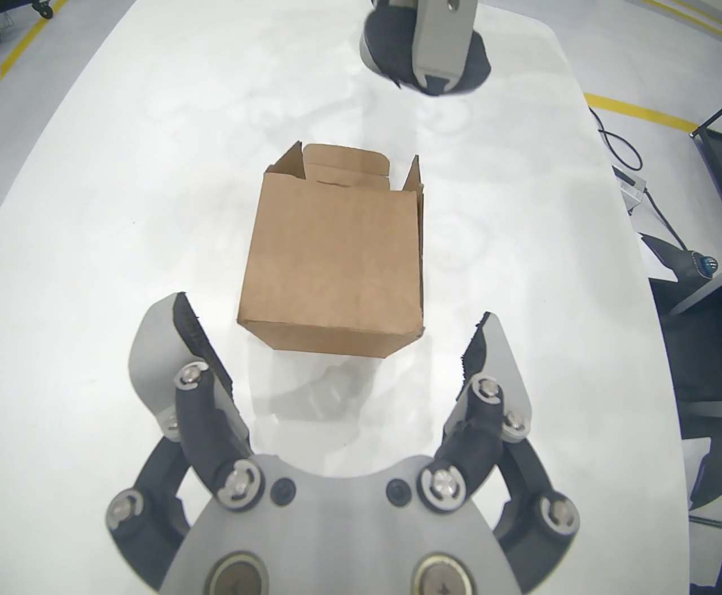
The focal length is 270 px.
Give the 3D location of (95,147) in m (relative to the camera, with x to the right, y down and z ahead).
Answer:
(-0.228, -0.142, 0.228)

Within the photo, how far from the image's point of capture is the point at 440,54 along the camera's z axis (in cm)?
10.5

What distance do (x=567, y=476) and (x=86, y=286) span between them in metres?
0.375

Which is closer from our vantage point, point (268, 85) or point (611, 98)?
point (268, 85)

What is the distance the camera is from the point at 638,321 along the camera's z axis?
0.223 meters

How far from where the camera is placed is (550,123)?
0.292 metres

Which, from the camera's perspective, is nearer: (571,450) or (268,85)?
(571,450)

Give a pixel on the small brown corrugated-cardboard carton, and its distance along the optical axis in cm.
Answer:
[338, 266], 12.0 cm

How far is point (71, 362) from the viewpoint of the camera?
17.4cm

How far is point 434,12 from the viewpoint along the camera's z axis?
0.314 feet

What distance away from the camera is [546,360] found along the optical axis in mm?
204

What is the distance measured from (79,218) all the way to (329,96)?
0.837 ft

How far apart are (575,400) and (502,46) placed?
44.0 centimetres

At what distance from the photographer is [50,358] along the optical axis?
17.3 cm

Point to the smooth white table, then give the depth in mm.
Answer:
[140, 169], 225 mm

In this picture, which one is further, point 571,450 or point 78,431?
point 571,450

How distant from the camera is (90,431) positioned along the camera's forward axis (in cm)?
16.2

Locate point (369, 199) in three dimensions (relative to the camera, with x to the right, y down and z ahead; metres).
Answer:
(0.012, -0.051, 0.134)

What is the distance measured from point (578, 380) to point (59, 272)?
40.9 cm
